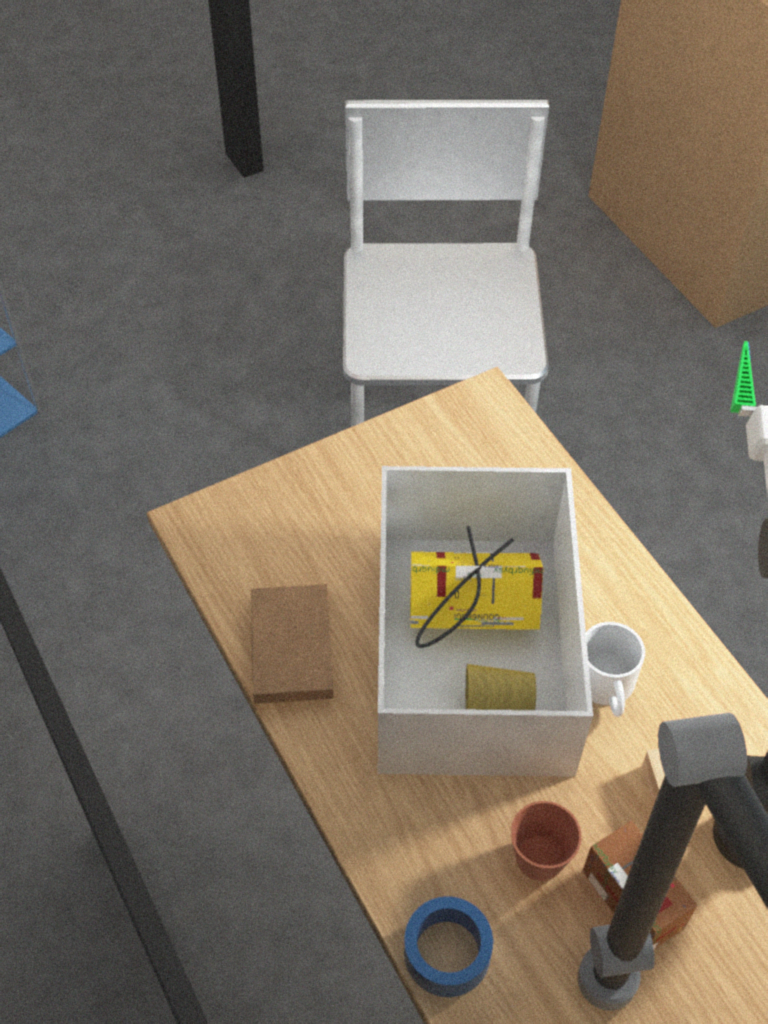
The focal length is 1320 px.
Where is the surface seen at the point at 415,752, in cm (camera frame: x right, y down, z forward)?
(4.0, 30.6, 167.8)

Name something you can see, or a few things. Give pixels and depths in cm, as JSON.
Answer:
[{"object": "box", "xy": [498, 593], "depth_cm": 180.1}]

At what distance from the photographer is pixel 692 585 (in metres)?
3.032

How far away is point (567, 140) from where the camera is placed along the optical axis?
397.8 centimetres

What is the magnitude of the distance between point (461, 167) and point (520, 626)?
1.367 metres

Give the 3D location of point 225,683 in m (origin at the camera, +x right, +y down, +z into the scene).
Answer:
(-0.346, 0.374, 2.874)

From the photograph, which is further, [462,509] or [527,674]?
[462,509]

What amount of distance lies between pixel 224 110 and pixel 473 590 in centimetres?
240.8

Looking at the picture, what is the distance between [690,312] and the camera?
11.652 feet

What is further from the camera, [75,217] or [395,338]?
[75,217]

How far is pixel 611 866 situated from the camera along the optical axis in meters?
1.574

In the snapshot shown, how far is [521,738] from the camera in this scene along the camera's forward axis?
164.3 cm

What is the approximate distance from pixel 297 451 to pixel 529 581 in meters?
0.460

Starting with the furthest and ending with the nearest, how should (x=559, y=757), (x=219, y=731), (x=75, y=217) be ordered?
(x=75, y=217), (x=219, y=731), (x=559, y=757)

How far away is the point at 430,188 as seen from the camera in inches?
113.67

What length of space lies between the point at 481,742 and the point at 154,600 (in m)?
1.495

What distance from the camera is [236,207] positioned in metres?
3.792

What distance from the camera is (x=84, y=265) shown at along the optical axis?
3.646 m
